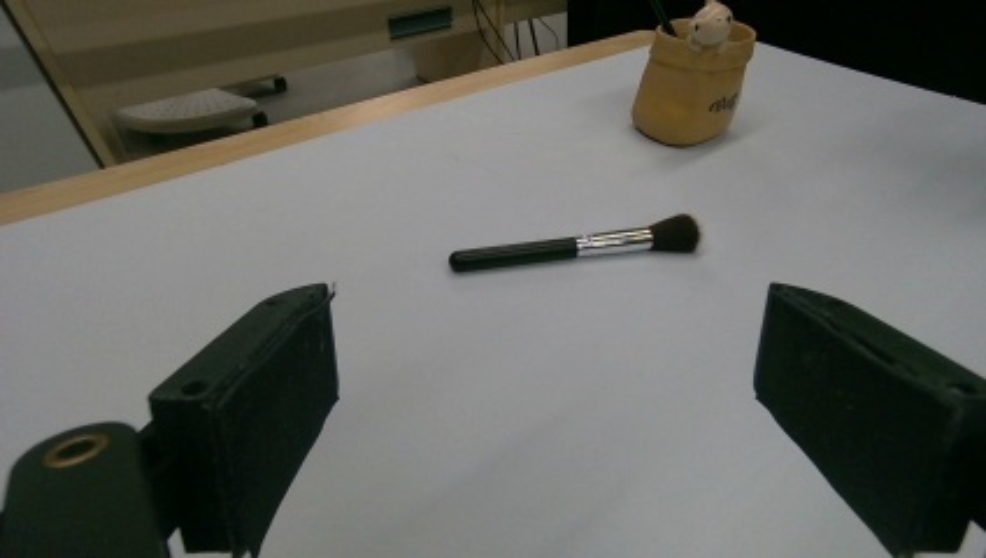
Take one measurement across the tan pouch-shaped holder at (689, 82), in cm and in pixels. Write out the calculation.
Actual size ≈ 7.3 cm
Opposite edges: (648, 65), (739, 94)
Size in the image = √((739 − 648)² + (94 − 65)²) = 96 px
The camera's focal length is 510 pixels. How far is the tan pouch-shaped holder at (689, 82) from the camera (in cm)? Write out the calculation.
Distance = focal length × actual size / size in the image = 510 × 7.3 / 96 = 38.8 cm
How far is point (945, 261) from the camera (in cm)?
29.4
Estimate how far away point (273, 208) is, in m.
0.34
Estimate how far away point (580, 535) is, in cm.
18.1
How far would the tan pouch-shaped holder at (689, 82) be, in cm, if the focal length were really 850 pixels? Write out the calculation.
Distance = focal length × actual size / size in the image = 850 × 7.3 / 96 = 64.6 cm
